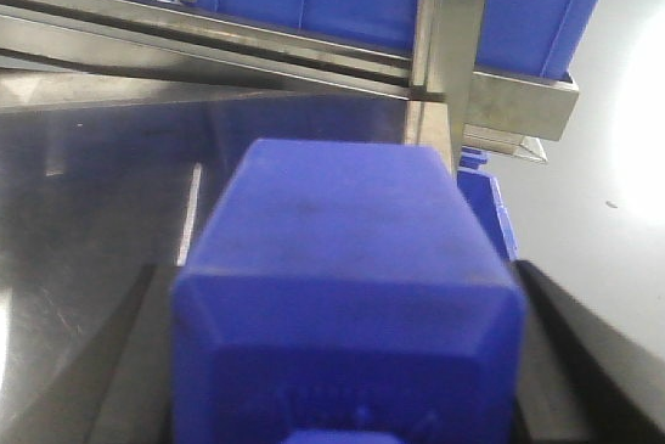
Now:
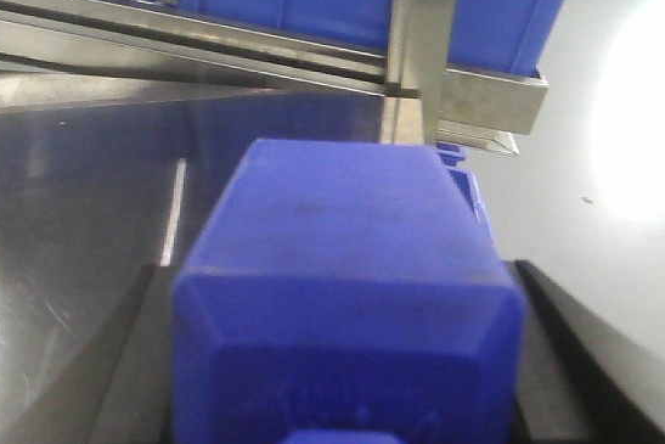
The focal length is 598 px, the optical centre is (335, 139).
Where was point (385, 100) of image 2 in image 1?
[410, 104]
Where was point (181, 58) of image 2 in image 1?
[200, 59]
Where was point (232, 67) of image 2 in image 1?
[252, 68]
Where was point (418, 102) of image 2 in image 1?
[444, 106]
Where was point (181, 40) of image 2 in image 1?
[200, 40]
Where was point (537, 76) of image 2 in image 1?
[568, 79]
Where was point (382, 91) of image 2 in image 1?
[406, 95]
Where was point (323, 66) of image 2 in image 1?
[346, 68]
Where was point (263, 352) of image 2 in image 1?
on the gripper
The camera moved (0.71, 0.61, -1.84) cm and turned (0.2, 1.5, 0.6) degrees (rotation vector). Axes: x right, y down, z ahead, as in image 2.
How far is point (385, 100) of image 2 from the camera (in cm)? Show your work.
Same point in image 1: (410, 104)
Lens distortion: small
With the camera's turn undone = (410, 104) rotated by (-0.2, -1.5, -0.6) degrees = (394, 105)
Parallax in x = 394 − 385 = 9 px, too small to triangulate
Depth by eye ≈ 65.9 cm
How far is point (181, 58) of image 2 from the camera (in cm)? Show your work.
Same point in image 1: (200, 59)
Lens distortion: small
With the camera's turn undone = (200, 59) rotated by (-0.2, -1.5, -0.6) degrees = (183, 62)
Parallax in y = 62 − 58 = 4 px, too small to triangulate
Depth by eye ≈ 68.6 cm
